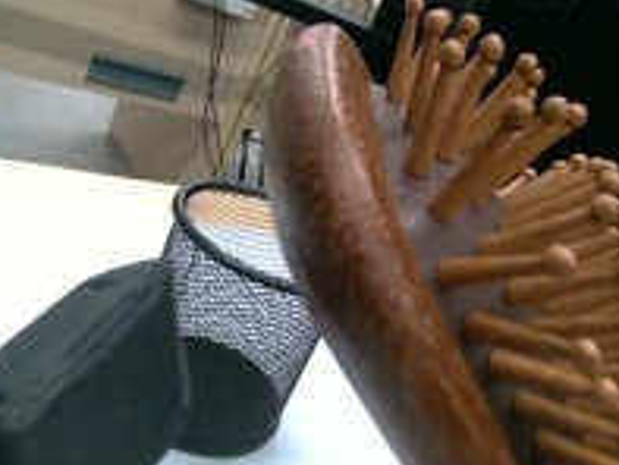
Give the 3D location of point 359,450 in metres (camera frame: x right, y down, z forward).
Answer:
(0.027, 0.115, 0.357)

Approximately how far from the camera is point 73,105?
2.326 m

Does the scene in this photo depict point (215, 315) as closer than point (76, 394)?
No

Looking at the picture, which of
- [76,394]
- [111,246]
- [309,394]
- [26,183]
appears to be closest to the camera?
[76,394]

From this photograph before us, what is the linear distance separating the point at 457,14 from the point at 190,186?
1.292 metres

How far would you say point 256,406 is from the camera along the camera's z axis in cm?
30.9

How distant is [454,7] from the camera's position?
144.4cm

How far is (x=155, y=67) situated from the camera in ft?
5.213

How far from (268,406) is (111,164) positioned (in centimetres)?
185.0

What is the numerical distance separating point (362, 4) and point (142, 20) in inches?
21.21

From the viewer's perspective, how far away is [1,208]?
0.426m

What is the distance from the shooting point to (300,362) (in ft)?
1.021

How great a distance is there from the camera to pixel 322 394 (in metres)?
0.390

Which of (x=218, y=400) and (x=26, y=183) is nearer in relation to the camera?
(x=218, y=400)

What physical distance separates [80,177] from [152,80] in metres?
1.120

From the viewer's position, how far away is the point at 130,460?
0.081 m

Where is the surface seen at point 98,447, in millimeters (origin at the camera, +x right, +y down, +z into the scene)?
(-22, 22, 74)

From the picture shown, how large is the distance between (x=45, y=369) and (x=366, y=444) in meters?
0.318

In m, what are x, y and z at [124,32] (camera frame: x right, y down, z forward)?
(-0.382, -0.420, 1.509)

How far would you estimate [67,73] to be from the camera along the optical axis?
151.5 centimetres

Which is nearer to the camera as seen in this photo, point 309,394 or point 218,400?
point 218,400

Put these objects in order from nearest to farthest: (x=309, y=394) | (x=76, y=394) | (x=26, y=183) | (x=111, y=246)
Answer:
(x=76, y=394), (x=309, y=394), (x=111, y=246), (x=26, y=183)

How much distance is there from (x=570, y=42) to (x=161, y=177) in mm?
1135
